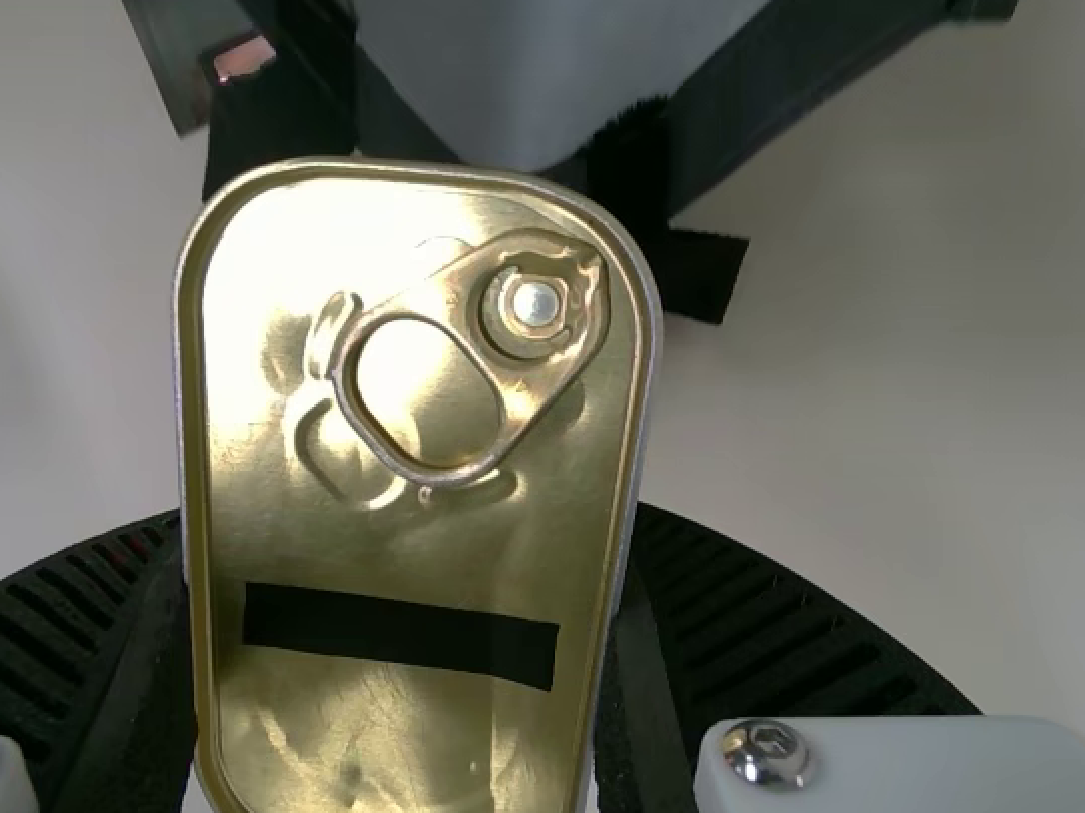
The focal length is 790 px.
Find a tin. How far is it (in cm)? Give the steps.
Pixel: (421, 751)
Edges: (184, 486), (625, 554)
Apparent size = √((625 - 184)² + (554 - 486)²) = 446 px
Real size ≈ 5.3 cm
Depth = focal length · real size / apparent size = 790 · 5.3 / 446 = 9.4 cm
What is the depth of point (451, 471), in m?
0.090
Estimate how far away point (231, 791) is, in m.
0.103
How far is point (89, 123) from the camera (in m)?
0.271
